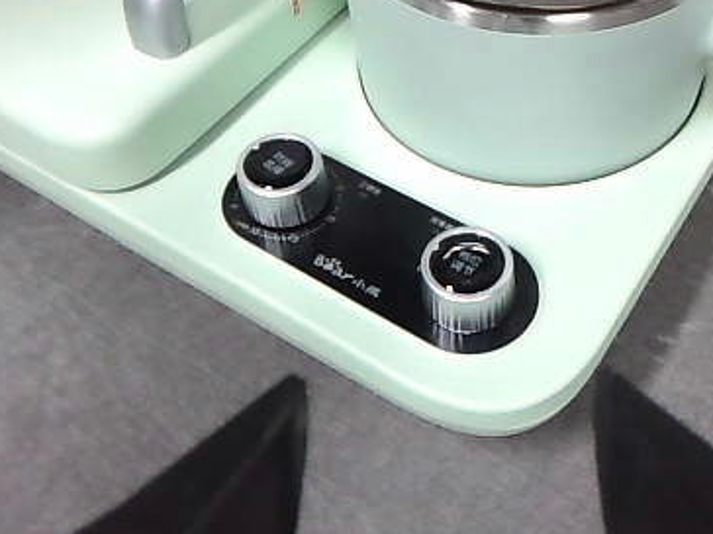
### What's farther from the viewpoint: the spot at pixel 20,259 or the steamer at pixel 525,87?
The spot at pixel 20,259

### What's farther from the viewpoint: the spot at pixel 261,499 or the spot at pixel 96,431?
The spot at pixel 96,431

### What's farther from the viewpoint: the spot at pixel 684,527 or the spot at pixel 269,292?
The spot at pixel 269,292

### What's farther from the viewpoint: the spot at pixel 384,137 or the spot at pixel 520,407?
The spot at pixel 384,137

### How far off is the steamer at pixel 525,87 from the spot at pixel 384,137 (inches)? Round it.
3 inches

